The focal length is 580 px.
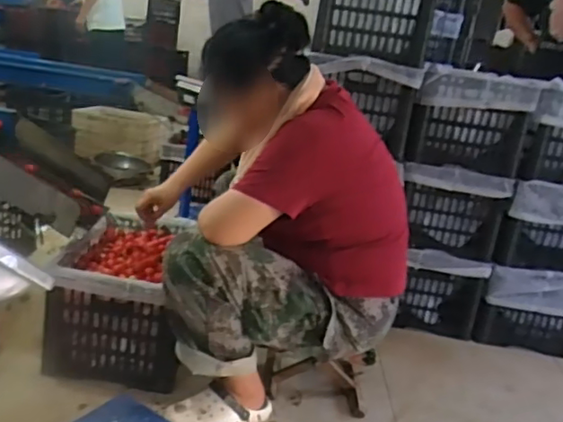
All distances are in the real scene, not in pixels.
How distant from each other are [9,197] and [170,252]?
502 mm

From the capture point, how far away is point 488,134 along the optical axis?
1.744 metres

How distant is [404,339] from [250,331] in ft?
2.487

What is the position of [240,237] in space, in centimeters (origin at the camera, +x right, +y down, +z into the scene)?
(-8.4, 5.3, 117.2)

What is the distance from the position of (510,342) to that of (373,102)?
2.963 ft

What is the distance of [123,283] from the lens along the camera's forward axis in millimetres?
1326

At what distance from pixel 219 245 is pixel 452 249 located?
947 mm

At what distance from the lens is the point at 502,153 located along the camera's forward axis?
176.3 centimetres

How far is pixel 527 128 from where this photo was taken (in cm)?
172.5

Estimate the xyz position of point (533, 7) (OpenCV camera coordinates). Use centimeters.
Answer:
(95.5, -77.2, 227.2)

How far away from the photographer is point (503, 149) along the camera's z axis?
175.9 cm

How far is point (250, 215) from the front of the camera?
115.6cm

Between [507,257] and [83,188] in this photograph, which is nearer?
[83,188]

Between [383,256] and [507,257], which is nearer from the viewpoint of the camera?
[383,256]

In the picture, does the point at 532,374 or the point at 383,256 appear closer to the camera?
the point at 383,256

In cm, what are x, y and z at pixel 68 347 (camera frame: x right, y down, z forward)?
(-51.2, 32.7, 137.4)

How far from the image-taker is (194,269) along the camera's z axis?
114.8 centimetres

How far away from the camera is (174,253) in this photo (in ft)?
3.846

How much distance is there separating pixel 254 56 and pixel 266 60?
0.025 metres

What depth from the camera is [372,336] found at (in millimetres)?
1312

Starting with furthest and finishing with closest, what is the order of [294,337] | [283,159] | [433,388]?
[433,388] > [294,337] > [283,159]

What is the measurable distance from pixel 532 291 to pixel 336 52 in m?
0.954

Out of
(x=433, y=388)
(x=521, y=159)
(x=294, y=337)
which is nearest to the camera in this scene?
(x=294, y=337)
